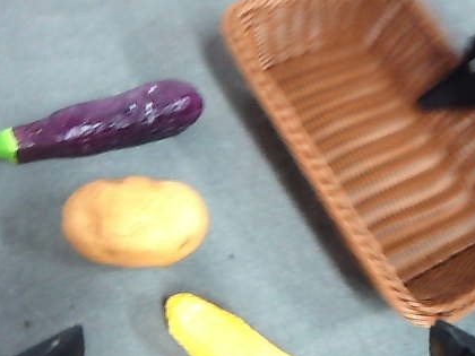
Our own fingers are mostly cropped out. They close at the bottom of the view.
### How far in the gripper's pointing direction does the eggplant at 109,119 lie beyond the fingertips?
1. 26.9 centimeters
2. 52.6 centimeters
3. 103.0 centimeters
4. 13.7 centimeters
1

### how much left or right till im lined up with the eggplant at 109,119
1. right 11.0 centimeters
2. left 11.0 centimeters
2

